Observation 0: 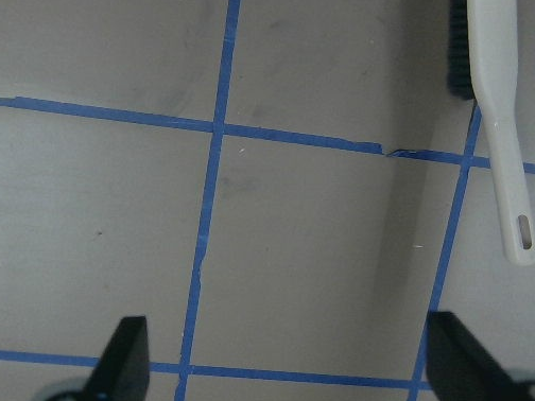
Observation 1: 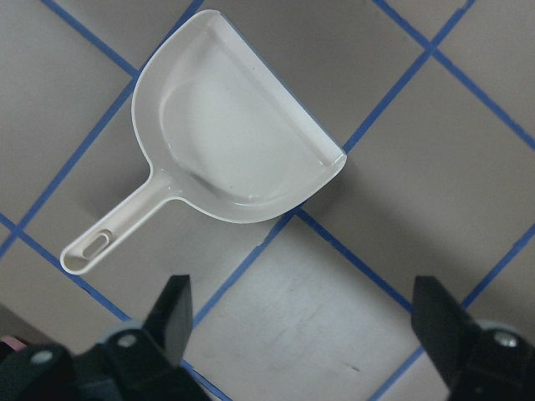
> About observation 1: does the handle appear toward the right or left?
left
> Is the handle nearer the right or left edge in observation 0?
right
